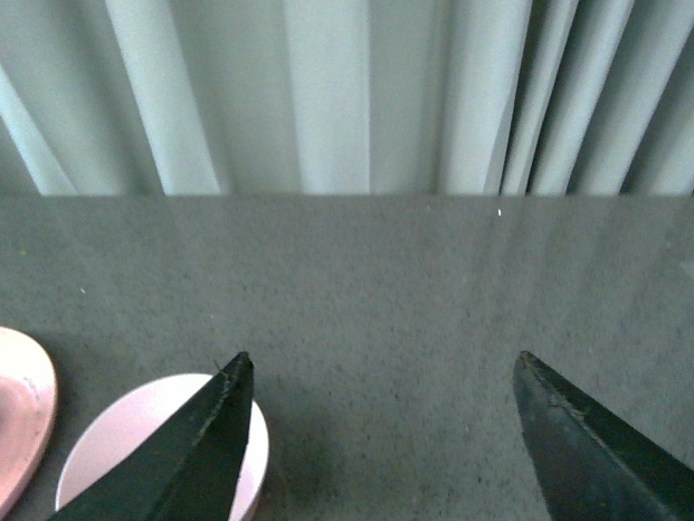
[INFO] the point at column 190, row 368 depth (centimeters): 37
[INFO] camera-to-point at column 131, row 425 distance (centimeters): 29
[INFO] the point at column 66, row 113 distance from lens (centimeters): 53
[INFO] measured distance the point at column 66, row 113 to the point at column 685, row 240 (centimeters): 73
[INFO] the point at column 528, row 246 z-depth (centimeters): 49
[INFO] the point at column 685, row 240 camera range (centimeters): 49
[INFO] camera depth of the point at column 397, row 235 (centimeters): 51
